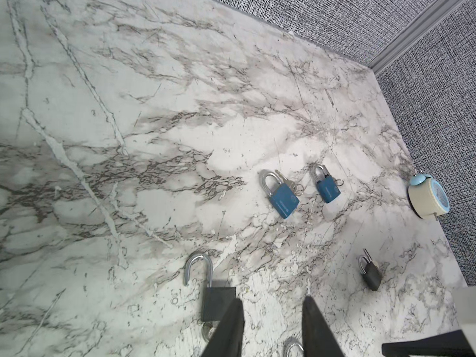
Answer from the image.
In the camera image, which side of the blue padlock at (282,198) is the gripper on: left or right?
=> Left.
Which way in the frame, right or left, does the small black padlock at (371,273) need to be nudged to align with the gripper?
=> Left.
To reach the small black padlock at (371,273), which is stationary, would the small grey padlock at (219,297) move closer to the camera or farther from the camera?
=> Farther.
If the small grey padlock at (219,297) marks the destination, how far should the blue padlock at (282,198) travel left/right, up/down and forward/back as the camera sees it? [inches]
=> Left: 2.7 in, down: 3.4 in and back: 3.3 in.
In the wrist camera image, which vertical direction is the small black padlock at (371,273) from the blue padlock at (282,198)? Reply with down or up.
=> Down.
